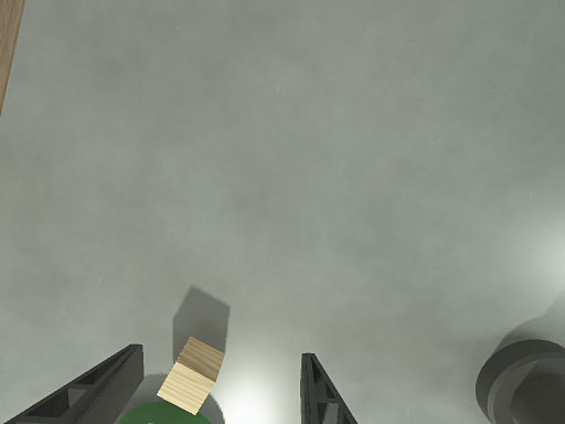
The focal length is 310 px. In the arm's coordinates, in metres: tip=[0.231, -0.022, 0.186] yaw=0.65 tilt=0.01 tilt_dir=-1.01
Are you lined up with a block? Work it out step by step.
Block: at (192, 375)
Spot straight below the gripper: (257, 258)
Gap right in the image: about -0.044 m
Gap up in the image: about -0.085 m
Image right, in the arm's axes = (cos(yaw), sin(yaw)) = (cos(0.65), sin(0.65)) = (0.796, 0.605)
Image up, in the arm's axes = (-sin(yaw), cos(yaw)) = (-0.605, 0.796)
Move = gap right * image right + gap up * image up = -0.044 * (0.796, 0.605) + (-0.085) * (-0.605, 0.796) = (0.016, -0.094) m
Goal = tip + move = (0.231, -0.022) + (0.016, -0.094) = (0.247, -0.116) m
Length of the move = sqrt(0.016^2 + (-0.094)^2) = 0.095 m
Lined up (within 0.02 m)? 0.095 >= 0.02, so no
